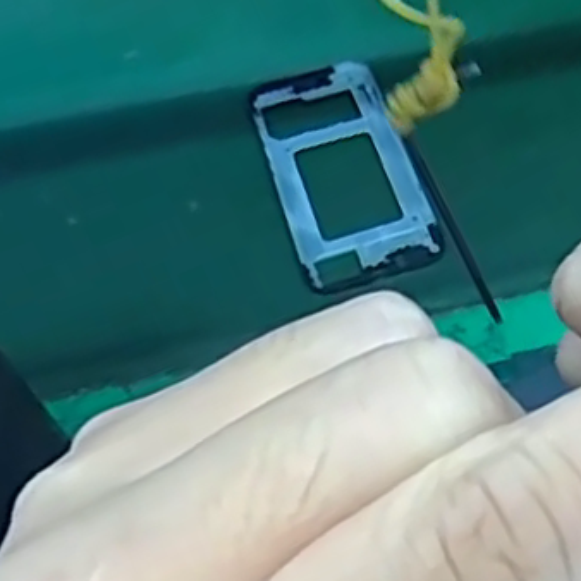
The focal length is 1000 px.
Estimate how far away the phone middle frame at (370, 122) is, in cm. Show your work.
Edges: (307, 72), (376, 278)
True size ≈ 12.2 cm
Size in pixels = √((376 − 307)² + (278 − 72)²) = 217 px
Distance from the camera = focal length × true size / size in pixels = 1000 × 12.2 / 217 = 56.2 cm
